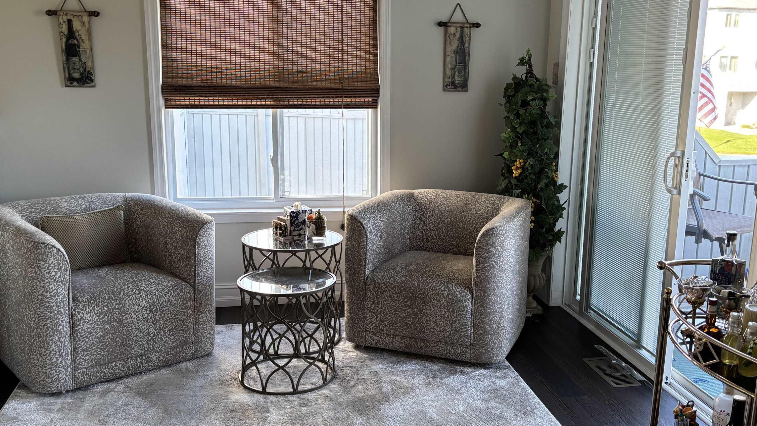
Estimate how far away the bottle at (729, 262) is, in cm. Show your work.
Edge pixels: (731, 231), (725, 287)
Real size ≈ 17.3 cm
Apparent size = √((731 − 725)² + (287 − 231)²) = 56 px
Focal length ≈ 760 px
Distance = focal length × real size / apparent size = 760 × 17.3 / 56 = 234.8 cm
